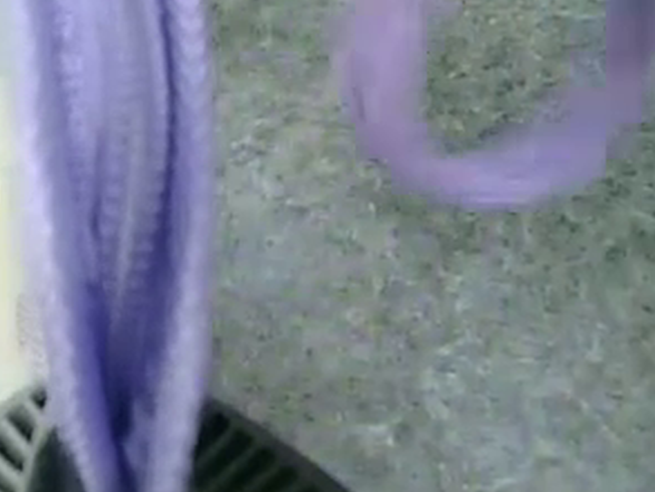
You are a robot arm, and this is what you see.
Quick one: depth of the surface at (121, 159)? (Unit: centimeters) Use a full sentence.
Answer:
Relative to the camera, the surface at (121, 159) sits at a depth of 10.5 cm.
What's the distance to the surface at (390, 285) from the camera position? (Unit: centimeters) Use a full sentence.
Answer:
The camera sees the surface at (390, 285) at a depth of 29.4 cm.
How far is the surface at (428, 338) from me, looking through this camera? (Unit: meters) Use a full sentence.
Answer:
Measured from the camera, the surface at (428, 338) is 0.285 m away.
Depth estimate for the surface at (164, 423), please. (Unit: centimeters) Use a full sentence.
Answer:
From the viewpoint of this photo, the surface at (164, 423) is 10.9 cm away.
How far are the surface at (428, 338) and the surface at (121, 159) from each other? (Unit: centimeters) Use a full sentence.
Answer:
The vector from the surface at (428, 338) to the surface at (121, 159) has a length of 18.9 cm.
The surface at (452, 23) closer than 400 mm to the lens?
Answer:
yes
